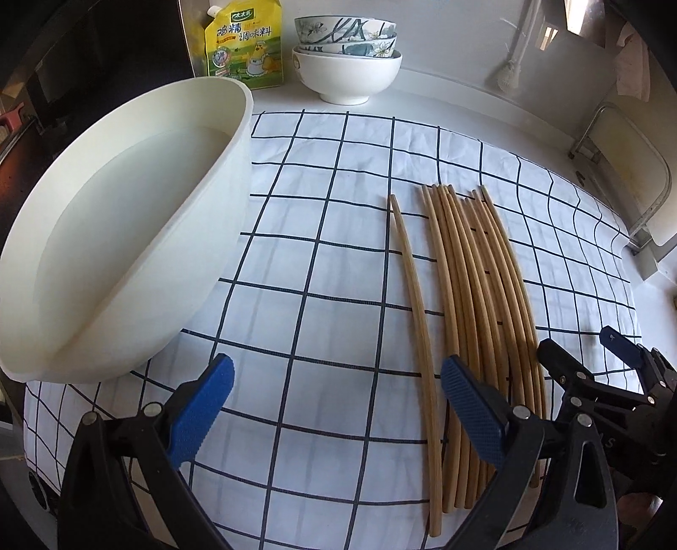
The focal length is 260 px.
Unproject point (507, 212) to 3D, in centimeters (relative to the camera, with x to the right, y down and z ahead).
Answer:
(16.0, -6.7, 20.0)

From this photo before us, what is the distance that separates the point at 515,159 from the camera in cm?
20.2

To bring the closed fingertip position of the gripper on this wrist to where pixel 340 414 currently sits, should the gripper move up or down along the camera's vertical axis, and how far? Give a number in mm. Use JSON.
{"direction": "down", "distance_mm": 34}

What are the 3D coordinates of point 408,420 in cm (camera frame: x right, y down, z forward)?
(3.8, 7.4, 12.4)

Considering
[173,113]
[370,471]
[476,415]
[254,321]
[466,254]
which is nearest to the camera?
[476,415]

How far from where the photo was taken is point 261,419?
0.398ft

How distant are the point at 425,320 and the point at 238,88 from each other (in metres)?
0.204

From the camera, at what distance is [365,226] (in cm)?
18.0

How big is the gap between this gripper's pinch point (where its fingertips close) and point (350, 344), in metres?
0.014

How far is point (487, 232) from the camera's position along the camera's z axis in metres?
0.186

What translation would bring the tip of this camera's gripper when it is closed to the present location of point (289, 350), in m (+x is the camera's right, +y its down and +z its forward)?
(-0.027, 0.003, 0.009)

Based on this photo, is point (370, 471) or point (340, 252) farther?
point (340, 252)

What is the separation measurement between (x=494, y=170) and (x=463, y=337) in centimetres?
18.3

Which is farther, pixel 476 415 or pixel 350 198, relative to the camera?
pixel 350 198

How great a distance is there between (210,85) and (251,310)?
0.660 ft

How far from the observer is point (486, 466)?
0.346 ft

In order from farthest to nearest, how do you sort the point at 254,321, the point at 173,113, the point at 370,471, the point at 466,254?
the point at 173,113 > the point at 466,254 > the point at 254,321 > the point at 370,471

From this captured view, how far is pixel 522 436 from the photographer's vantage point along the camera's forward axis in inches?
2.07

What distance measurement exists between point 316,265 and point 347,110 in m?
0.230

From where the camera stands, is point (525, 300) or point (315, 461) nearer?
point (315, 461)

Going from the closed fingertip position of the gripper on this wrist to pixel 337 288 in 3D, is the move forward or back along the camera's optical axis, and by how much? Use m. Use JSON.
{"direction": "forward", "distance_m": 0.027}

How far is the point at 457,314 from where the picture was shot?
0.492 ft

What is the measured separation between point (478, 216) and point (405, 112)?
189 mm

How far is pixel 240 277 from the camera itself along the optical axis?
15.9 cm

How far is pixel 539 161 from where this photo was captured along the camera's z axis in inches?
10.49

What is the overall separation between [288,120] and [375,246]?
0.170 m

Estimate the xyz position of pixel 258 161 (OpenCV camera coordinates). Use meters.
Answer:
(-0.072, -0.111, 0.209)
